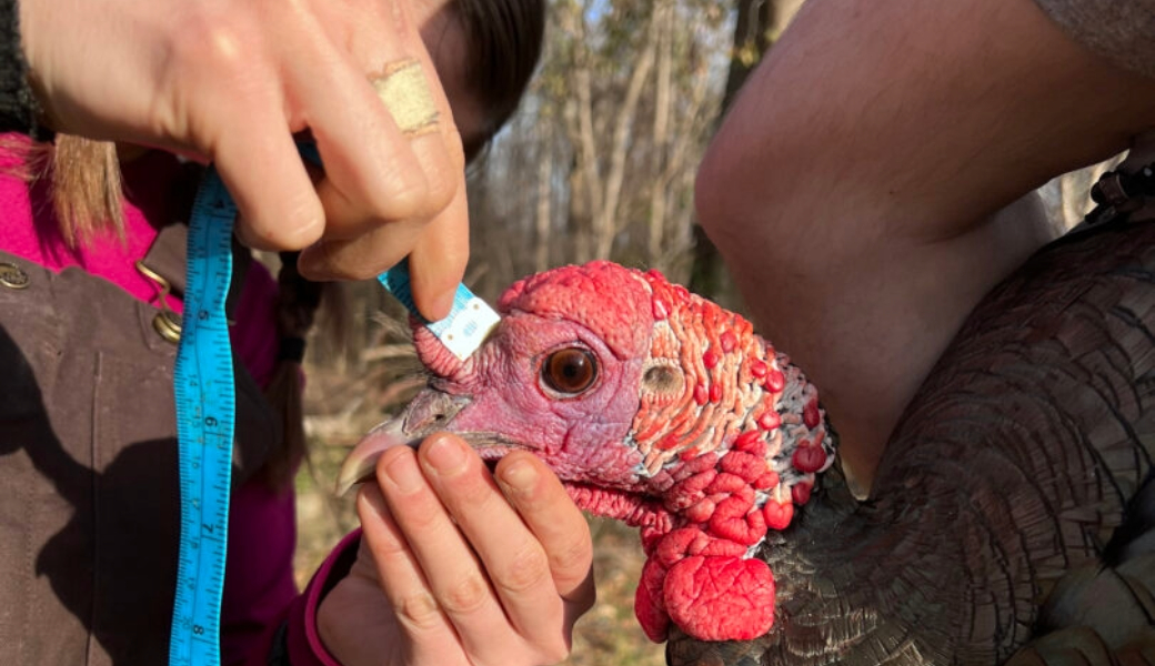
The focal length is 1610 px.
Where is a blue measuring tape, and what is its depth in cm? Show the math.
Pixel: (220, 412)
Edges: (169, 662), (317, 153)
Size in the image = sqrt((317 - 169)^2 + (662 - 153)^2) = 530 px
Physical size ≈ 14.5 cm
Depth = focal length * physical size / size in the image = 1610 * 14.5 / 530 = 44.0 cm
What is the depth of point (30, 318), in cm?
51.6
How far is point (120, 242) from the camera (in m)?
0.563
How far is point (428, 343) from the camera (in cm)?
46.2
